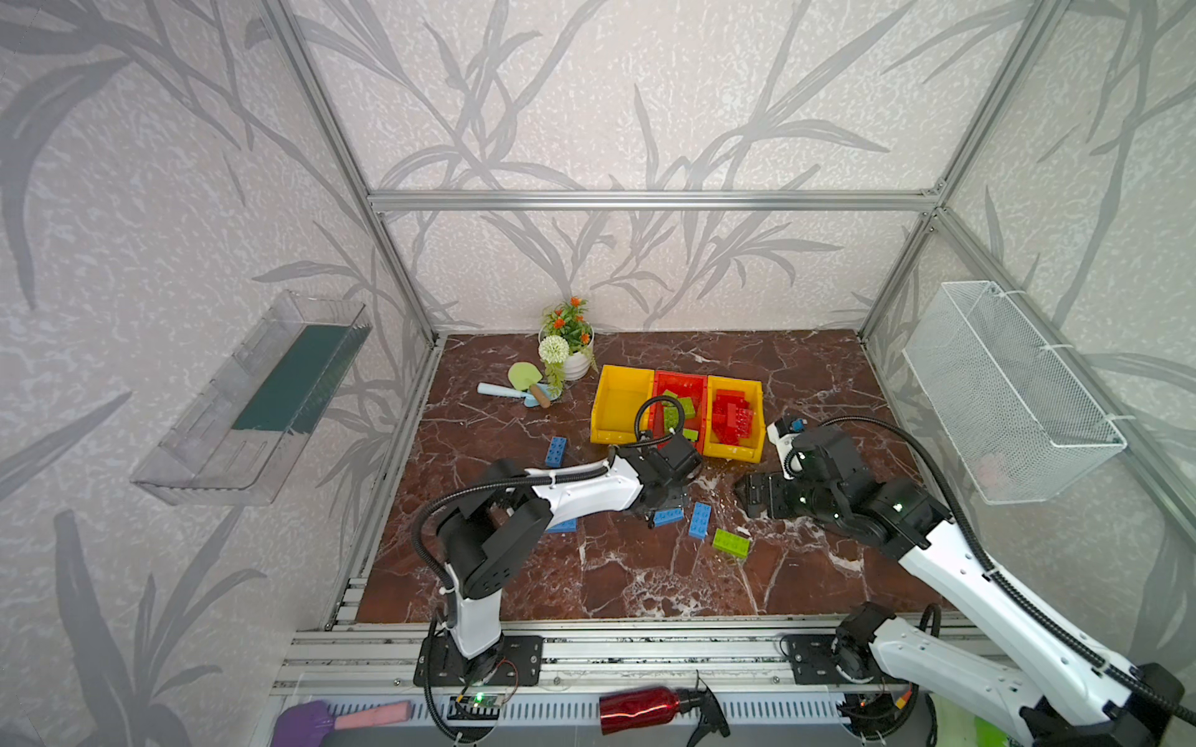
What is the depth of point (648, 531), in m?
0.904
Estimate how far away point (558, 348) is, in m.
0.990
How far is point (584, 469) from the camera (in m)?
0.582
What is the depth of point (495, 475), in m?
0.505
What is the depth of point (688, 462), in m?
0.728
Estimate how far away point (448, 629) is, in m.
0.648
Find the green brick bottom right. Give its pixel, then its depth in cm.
(726, 540), 86.6 cm
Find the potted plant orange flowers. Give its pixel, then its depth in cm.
(566, 343), 101.0 cm
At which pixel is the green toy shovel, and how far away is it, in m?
(523, 376), 1.135 m
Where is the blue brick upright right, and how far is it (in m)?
(697, 528), 0.881 m
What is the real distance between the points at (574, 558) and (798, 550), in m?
0.425
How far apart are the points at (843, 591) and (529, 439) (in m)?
0.688
